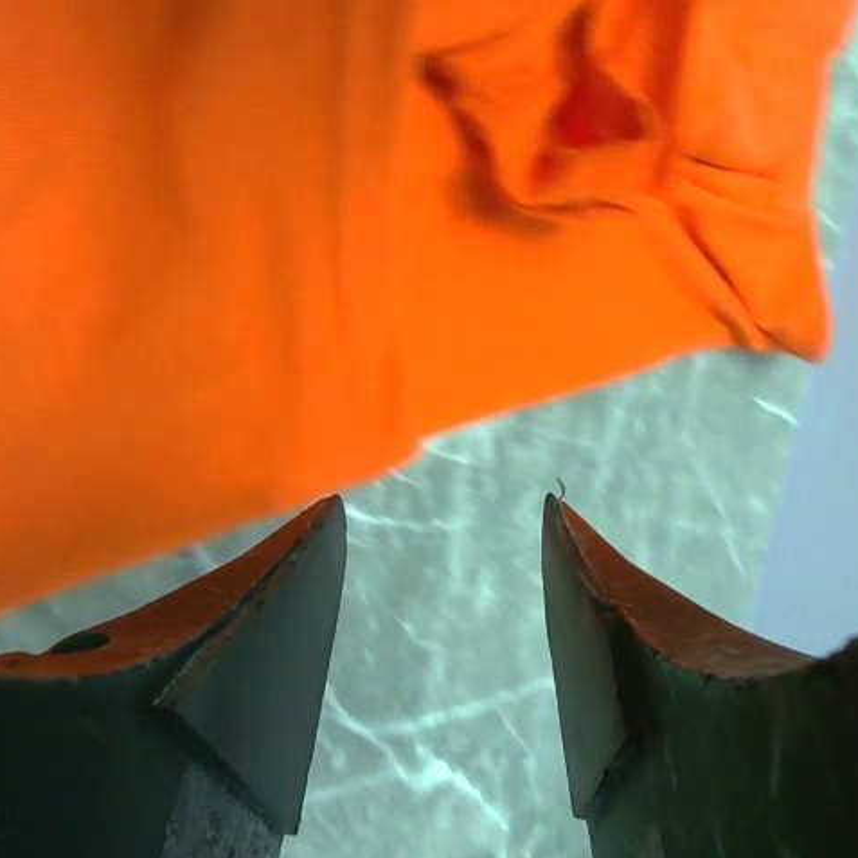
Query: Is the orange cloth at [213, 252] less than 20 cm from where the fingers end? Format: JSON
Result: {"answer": true}
